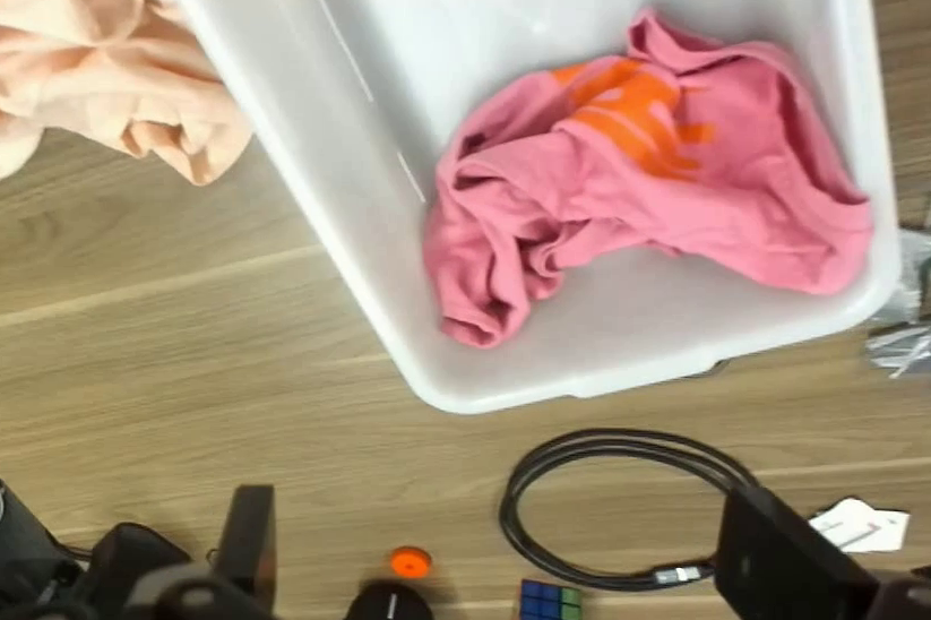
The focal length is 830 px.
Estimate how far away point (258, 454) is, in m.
0.773
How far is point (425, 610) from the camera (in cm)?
84.2
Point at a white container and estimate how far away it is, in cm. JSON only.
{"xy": [358, 67], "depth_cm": 48.7}
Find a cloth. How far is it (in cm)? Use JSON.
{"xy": [660, 149], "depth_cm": 44.3}
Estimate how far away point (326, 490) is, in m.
0.789
